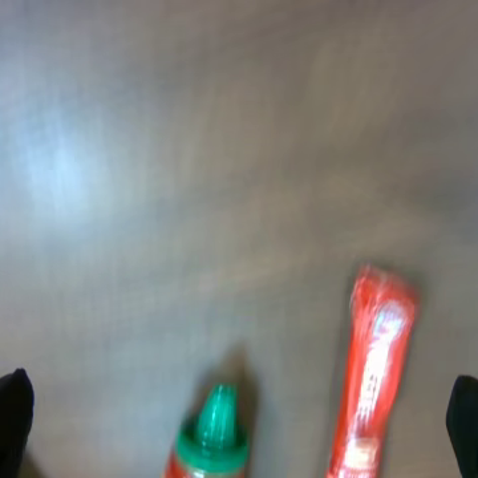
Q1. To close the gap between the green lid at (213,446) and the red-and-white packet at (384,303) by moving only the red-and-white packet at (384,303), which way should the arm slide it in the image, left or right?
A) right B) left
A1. B)

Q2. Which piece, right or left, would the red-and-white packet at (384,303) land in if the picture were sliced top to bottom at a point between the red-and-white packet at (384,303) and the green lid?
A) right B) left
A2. A)

